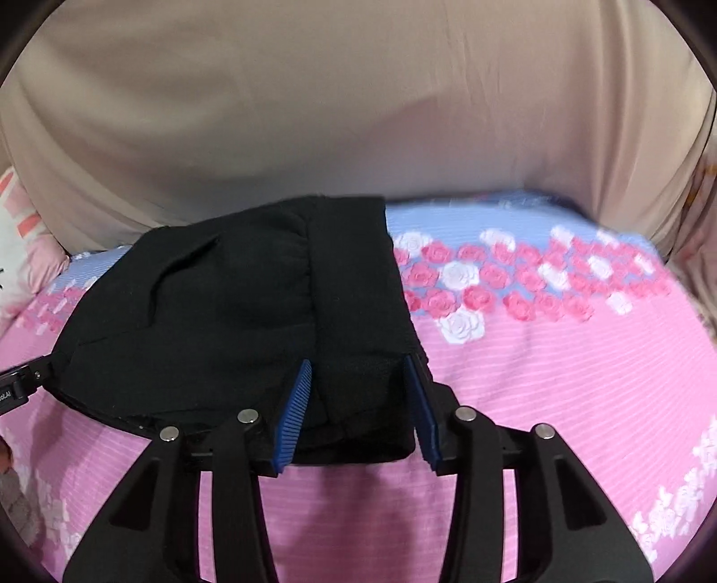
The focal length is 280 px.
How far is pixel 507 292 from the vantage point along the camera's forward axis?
225 mm

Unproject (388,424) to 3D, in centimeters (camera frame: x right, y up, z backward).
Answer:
(1.4, -5.8, -11.2)

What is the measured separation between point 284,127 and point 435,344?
0.213 metres

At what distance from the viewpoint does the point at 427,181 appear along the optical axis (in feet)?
0.858

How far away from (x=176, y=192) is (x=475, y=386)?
34.6 centimetres

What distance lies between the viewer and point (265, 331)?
15.2 cm

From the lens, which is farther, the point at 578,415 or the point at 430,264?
the point at 430,264

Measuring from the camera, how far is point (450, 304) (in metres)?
0.222

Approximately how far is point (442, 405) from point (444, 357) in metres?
0.113

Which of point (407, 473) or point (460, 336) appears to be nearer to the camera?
point (407, 473)

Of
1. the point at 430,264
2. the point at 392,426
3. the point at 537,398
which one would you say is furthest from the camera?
the point at 430,264

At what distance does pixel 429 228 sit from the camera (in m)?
0.305

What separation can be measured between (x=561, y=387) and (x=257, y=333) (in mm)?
211

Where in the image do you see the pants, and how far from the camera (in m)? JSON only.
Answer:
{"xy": [233, 310], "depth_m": 0.157}

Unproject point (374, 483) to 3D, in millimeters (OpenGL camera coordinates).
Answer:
(10, -103, -124)

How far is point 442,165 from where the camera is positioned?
241 mm

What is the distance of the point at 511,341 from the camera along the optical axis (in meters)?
0.188

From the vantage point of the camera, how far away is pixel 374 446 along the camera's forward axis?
0.131m
